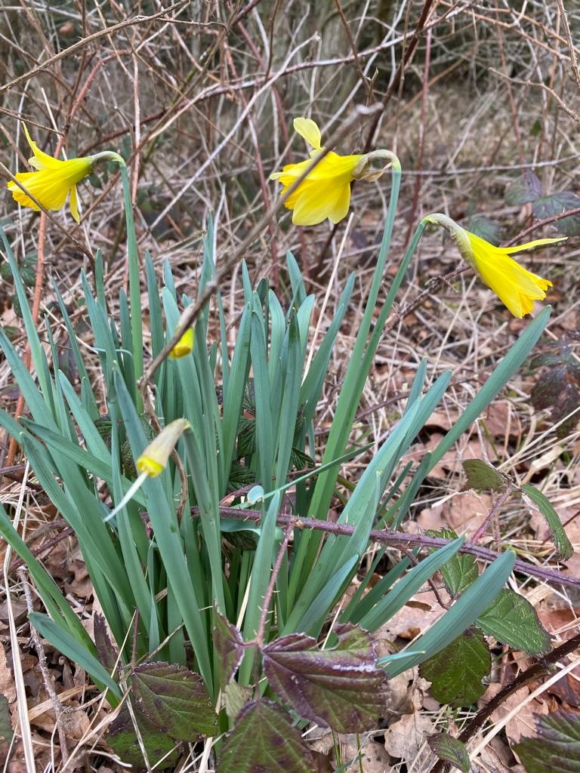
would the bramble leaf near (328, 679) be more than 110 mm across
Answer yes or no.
No.

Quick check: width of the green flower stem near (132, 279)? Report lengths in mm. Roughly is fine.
The green flower stem near (132, 279): about 7 mm.

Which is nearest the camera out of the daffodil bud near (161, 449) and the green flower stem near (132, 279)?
The daffodil bud sits closer.

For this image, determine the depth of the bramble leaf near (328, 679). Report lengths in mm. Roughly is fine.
469 mm.

